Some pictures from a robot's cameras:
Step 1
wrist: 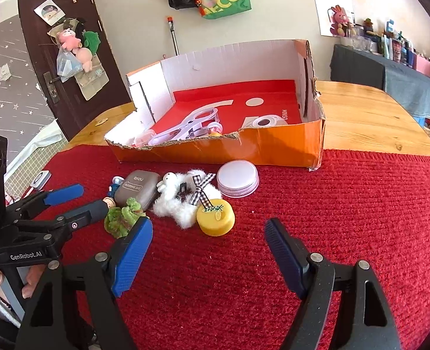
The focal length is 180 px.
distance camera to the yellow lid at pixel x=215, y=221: 13.5 cm
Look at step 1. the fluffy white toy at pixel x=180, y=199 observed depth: 15.8 cm
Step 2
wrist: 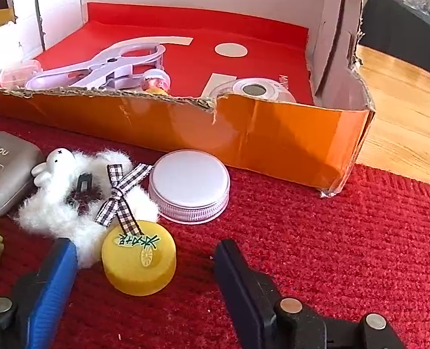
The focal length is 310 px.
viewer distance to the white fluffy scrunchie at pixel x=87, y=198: 12.5 cm
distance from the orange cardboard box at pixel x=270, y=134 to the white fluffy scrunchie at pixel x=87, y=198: 8.6 cm
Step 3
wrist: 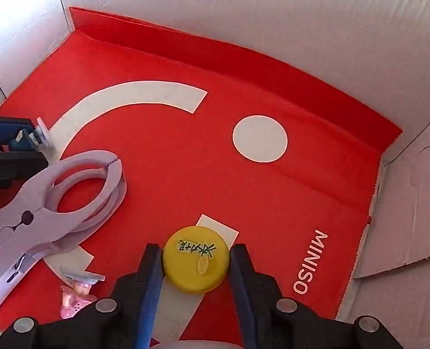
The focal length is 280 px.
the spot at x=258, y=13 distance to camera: 14.3 cm
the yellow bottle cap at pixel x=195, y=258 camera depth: 11.0 cm
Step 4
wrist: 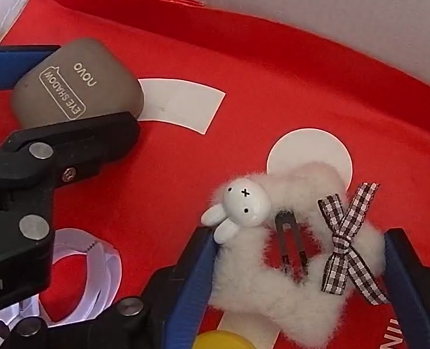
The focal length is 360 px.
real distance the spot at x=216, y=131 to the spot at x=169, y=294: 8.1 cm
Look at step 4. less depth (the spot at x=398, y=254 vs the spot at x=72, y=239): The spot at x=398, y=254
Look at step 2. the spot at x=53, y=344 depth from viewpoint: 8.9 cm
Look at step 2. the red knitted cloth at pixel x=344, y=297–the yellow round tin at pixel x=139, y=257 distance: 9.2 cm
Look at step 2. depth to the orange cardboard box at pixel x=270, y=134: 13.5 cm
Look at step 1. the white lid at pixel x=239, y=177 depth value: 16.3 cm
